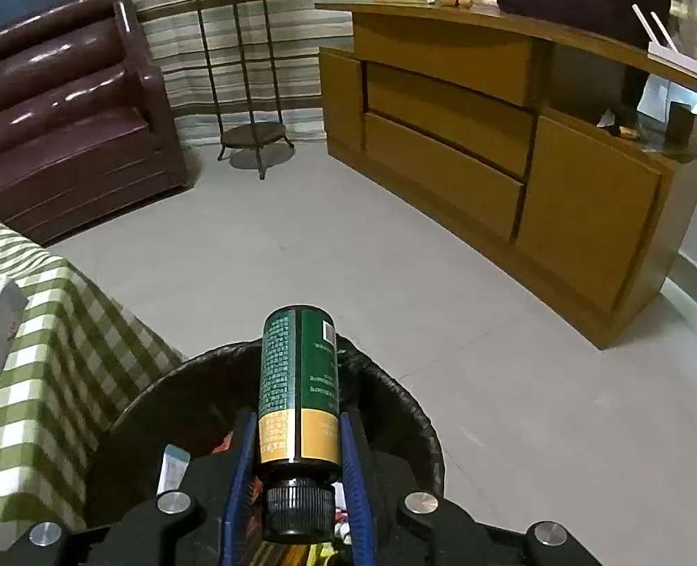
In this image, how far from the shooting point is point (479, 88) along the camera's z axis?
914mm

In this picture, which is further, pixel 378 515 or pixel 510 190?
pixel 510 190

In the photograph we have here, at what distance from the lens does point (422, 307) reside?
106.5 centimetres

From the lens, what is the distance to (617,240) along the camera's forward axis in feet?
2.536

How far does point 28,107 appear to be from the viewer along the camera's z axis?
1416 mm

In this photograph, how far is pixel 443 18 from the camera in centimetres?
84.4

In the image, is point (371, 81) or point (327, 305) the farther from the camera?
point (371, 81)

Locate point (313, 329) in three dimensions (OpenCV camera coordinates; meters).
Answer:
(-0.010, 0.014, 0.126)

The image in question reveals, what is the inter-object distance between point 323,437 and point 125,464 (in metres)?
0.213

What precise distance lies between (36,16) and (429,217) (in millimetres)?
1982

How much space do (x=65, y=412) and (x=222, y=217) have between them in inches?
52.19

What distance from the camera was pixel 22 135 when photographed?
140.0 cm

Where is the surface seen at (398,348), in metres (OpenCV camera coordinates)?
(0.116, 0.147, 0.964)

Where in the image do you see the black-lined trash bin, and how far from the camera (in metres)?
(412, 424), 0.259 metres

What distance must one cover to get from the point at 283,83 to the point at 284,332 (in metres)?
1.889

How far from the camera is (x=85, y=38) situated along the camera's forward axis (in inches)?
58.10

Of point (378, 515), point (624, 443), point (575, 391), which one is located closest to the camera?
point (378, 515)

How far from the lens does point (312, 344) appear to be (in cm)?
12.2
